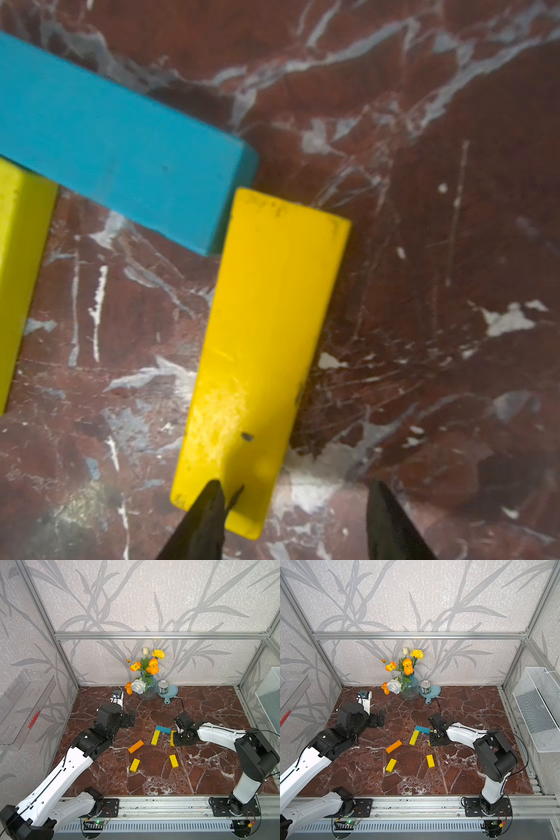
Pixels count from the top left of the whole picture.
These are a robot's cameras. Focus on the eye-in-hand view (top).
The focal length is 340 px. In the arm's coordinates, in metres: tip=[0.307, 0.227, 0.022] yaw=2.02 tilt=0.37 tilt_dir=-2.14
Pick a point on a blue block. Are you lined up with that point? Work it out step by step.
Blue block: at (94, 135)
Spot straight below the gripper: (303, 461)
Error right in the picture: about -0.055 m
Error up in the picture: about 0.091 m
Picture right, in the arm's axes = (cos(yaw), sin(yaw)) = (cos(2.02), sin(2.02)) = (-0.434, 0.901)
Picture up, in the arm's axes = (-sin(yaw), cos(yaw)) = (-0.901, -0.434)
Move = error right * picture right + error up * picture up = -0.055 * (-0.434, 0.901) + 0.091 * (-0.901, -0.434) = (-0.058, -0.089) m
Goal = tip + move = (0.307, 0.227) + (-0.058, -0.089) = (0.249, 0.138) m
Distance to move = sqrt((-0.058)^2 + (-0.089)^2) = 0.106 m
Lined up (within 0.02 m)? 0.106 >= 0.02, so no
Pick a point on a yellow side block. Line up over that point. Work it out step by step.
Yellow side block: at (264, 353)
Spot straight below the gripper: (303, 461)
Error right in the picture: about -0.009 m
Error up in the picture: about 0.037 m
Picture right, in the arm's axes = (cos(yaw), sin(yaw)) = (cos(2.02), sin(2.02)) = (-0.434, 0.901)
Picture up, in the arm's axes = (-sin(yaw), cos(yaw)) = (-0.901, -0.434)
Move = error right * picture right + error up * picture up = -0.009 * (-0.434, 0.901) + 0.037 * (-0.901, -0.434) = (-0.029, -0.024) m
Goal = tip + move = (0.307, 0.227) + (-0.029, -0.024) = (0.278, 0.203) m
Distance to move = sqrt((-0.029)^2 + (-0.024)^2) = 0.038 m
Already lined up (within 0.02 m)? 0.038 >= 0.02, so no
